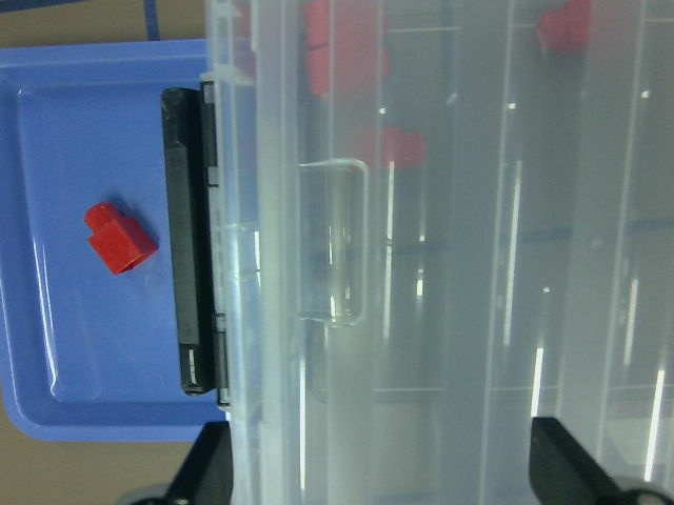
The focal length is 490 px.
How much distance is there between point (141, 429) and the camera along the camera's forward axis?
16.79 inches

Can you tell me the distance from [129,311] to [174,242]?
0.635 feet

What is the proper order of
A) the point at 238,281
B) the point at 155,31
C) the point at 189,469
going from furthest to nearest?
the point at 155,31 > the point at 238,281 > the point at 189,469

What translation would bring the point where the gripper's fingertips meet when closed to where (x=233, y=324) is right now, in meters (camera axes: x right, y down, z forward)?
(-0.070, -0.020, 0.102)

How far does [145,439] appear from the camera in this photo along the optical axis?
1.406 ft

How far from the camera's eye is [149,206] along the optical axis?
0.419 meters

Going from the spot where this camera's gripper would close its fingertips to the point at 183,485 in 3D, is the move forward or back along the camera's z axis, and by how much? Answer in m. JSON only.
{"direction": "back", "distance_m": 0.048}

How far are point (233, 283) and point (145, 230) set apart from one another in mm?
201

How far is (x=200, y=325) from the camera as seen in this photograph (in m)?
0.283

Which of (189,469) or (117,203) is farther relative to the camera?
(117,203)

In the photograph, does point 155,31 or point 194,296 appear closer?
point 194,296

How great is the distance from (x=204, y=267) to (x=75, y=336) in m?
0.237

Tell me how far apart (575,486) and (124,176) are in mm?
403

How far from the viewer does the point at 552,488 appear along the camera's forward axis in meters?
0.129

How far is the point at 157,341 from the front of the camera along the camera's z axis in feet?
1.438

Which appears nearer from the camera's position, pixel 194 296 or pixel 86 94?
pixel 194 296

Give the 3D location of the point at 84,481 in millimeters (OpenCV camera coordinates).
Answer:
(-243, 217, 464)

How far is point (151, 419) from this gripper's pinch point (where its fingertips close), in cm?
33.7

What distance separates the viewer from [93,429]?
16.82 inches

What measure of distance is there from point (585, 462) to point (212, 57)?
228 mm

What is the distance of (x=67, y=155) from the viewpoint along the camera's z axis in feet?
1.362

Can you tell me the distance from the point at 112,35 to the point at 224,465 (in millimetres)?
384

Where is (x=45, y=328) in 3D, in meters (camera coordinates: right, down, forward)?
(-0.265, 0.067, 0.440)

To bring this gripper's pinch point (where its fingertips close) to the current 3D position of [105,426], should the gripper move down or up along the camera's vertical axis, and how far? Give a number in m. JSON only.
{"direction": "down", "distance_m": 0.094}

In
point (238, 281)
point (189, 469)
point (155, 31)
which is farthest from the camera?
point (155, 31)

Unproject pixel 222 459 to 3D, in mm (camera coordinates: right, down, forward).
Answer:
(-32, 57, 135)

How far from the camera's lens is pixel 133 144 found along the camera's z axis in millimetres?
411
